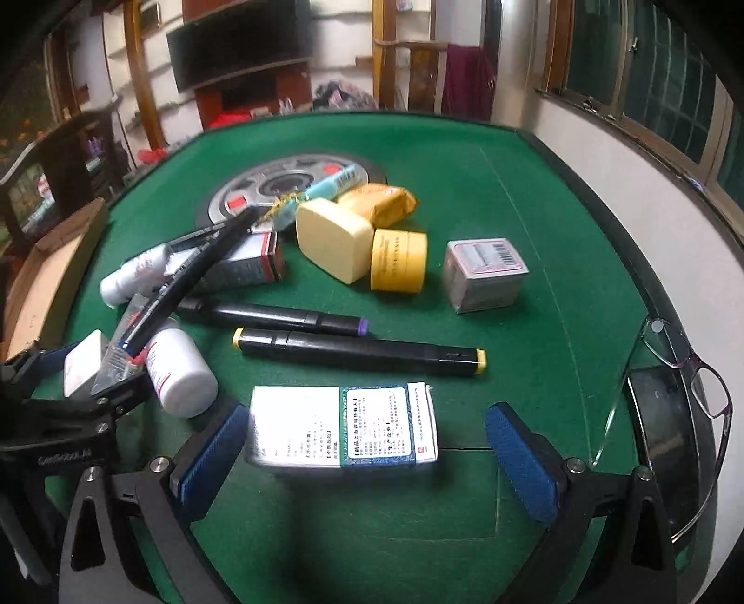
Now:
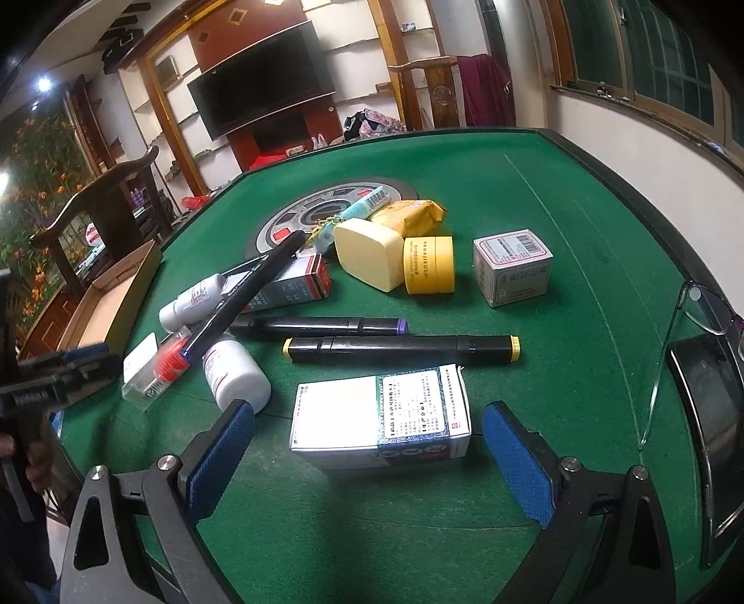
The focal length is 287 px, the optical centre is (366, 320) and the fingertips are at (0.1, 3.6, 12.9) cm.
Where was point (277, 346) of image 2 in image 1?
[226, 335]
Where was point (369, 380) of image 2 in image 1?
[332, 391]
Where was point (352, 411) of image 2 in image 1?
[313, 424]
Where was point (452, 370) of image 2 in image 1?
[421, 389]
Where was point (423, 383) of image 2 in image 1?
[390, 401]
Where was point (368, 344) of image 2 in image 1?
[326, 344]
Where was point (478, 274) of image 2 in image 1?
[448, 277]
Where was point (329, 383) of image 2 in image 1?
[286, 389]
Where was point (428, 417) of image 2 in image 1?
[394, 439]
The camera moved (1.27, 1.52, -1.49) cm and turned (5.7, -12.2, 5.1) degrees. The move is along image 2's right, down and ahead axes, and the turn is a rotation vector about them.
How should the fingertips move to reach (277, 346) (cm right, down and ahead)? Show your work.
Same point in image 1: (226, 335)
Lens distortion: small
Corrected for the turn = (226, 335) rotated by (-5.7, 12.2, -5.1) degrees = (297, 371)
Parallax in y = 371 - 346 = 25 px
Pixels from centre = 371 - 320 = 51 px
Depth = (focal length · move down - pixels from centre · move ahead) / parallax = (287 · 1.52 - 51 · (-1.49)) / 25 = (436.24 - (-75.99)) / 25 = 512.23 / 25 = 20.5 cm
Right of the camera ≈ -6.6 cm
Down from the camera ≈ 1.9 cm
Offset = (right, down, depth) - fingertips = (-6.6, 1.9, 20.5) - (0.1, 3.6, 12.9) = (-6.7, -1.7, 7.6) cm
Would the fingertips close on that exact spot? no
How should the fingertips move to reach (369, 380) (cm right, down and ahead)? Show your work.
Same point in image 1: (332, 391)
Lens distortion: small
Corrected for the turn = (332, 391) rotated by (-5.7, 12.2, -5.1) degrees = (401, 422)
Parallax in y = 422 - 380 = 42 px
Pixels from centre = 422 - 320 = 102 px
Depth = (focal length · move down - pixels from centre · move ahead) / parallax = (287 · 1.52 - 102 · (-1.49)) / 42 = (436.24 - (-151.98)) / 42 = 588.22 / 42 = 14.0 cm
Right of the camera = (x - centre x) · depth / focal length = (369 - 366) · 14.0 / 287 = 0.1 cm
Down from the camera = (y - centre y) · depth / focal length = (380 - 320) · 14.0 / 287 = 2.9 cm
Offset = (right, down, depth) - fingertips = (0.1, 2.9, 14.0) - (0.1, 3.6, 12.9) = (0.0, -0.7, 1.1) cm
Would the fingertips close on that exact spot? maybe
